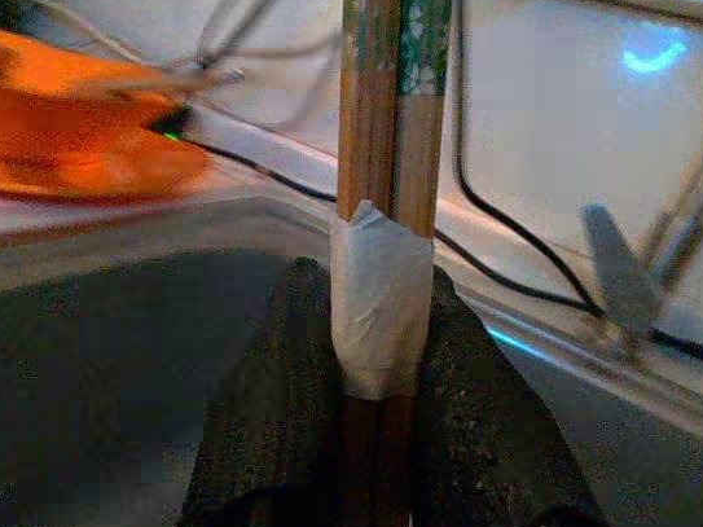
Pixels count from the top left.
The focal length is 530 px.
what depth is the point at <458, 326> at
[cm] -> 7.3
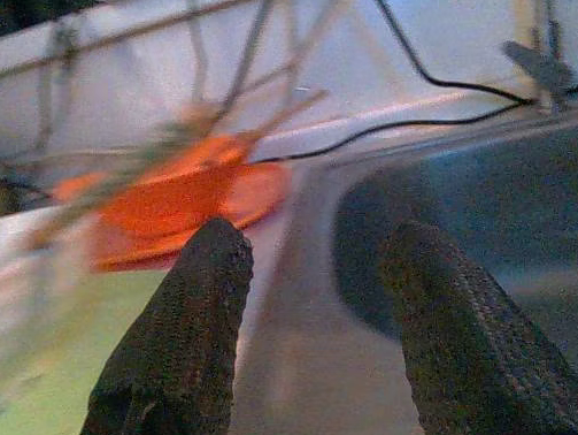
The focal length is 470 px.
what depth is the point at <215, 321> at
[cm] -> 7.3
